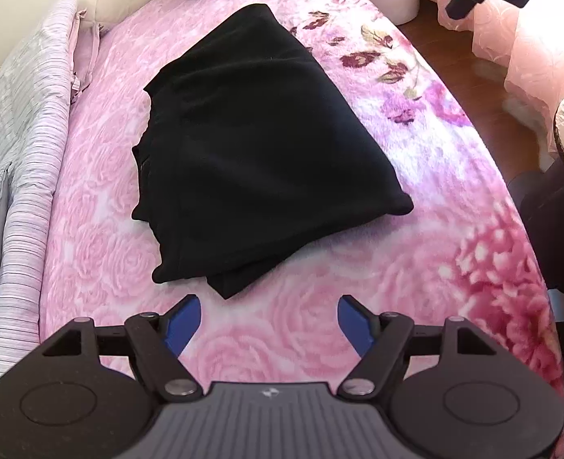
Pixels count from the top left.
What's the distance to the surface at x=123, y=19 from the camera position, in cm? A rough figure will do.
93 centimeters
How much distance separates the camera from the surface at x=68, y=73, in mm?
699 millimeters
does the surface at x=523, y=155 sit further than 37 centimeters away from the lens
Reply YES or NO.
YES
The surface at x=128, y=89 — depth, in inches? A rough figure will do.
26 inches
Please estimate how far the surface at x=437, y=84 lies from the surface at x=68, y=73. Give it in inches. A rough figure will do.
40 inches
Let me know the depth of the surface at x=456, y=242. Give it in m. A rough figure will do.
0.28 meters
